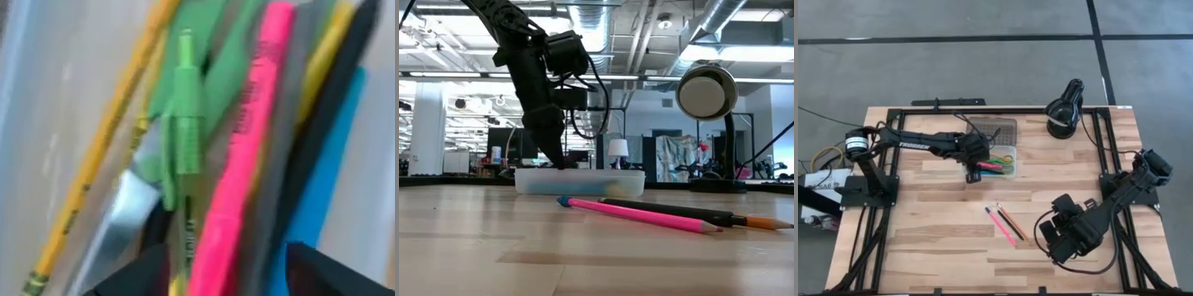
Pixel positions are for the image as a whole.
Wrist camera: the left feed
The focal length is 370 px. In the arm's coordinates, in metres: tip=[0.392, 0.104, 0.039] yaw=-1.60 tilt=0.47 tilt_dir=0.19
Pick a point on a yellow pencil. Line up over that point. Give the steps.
Yellow pencil: at (96, 159)
Where the gripper would land: (231, 259)
Offset right in the image ≈ -0.055 m
Offset up in the image ≈ 0.039 m
Image right, in the arm's axes = (cos(yaw), sin(yaw)) = (cos(-1.60), sin(-1.60)) = (-0.029, -1.000)
Image up, in the arm's axes = (-sin(yaw), cos(yaw)) = (1.000, -0.029)
Move = offset right × image right + offset up × image up = -0.055 × (-0.029, -1.000) + 0.039 × (1.000, -0.029) = (0.041, 0.054) m
New position = tip + move = (0.392, 0.104) + (0.041, 0.054) = (0.433, 0.158) m
Length of the move = √(0.041² + 0.054²) = 0.068 m
Already lined up (within 0.02 m)? 0.068 ≥ 0.02, so no
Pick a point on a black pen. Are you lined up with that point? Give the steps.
Black pen: at (337, 102)
Where the gripper would land: (231, 259)
Offset right in the image ≈ 0.036 m
Offset up in the image ≈ 0.054 m
Image right, in the arm's axes = (cos(yaw), sin(yaw)) = (cos(-1.60), sin(-1.60)) = (-0.029, -1.000)
Image up, in the arm's axes = (-sin(yaw), cos(yaw)) = (1.000, -0.029)
Move = offset right × image right + offset up × image up = 0.036 × (-0.029, -1.000) + 0.054 × (1.000, -0.029) = (0.053, -0.038) m
New position = tip + move = (0.392, 0.104) + (0.053, -0.038) = (0.445, 0.066) m
Length of the move = √(0.053² + (-0.038)²) = 0.065 m
Lined up (within 0.02 m)? 0.065 ≥ 0.02, so no
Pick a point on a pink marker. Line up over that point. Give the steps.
Pink marker: at (239, 205)
Where the gripper would land: (231, 259)
Offset right in the image ≈ 0.002 m
Offset up in the image ≈ 0.018 m
Image right, in the arm's axes = (cos(yaw), sin(yaw)) = (cos(-1.60), sin(-1.60)) = (-0.029, -1.000)
Image up, in the arm's axes = (-sin(yaw), cos(yaw)) = (1.000, -0.029)
Move = offset right × image right + offset up × image up = 0.002 × (-0.029, -1.000) + 0.018 × (1.000, -0.029) = (0.018, -0.003) m
New position = tip + move = (0.392, 0.104) + (0.018, -0.003) = (0.410, 0.101) m
Length of the move = √(0.018² + (-0.003)²) = 0.018 m
Already lined up (within 0.02 m)? 0.018 < 0.02, so yes
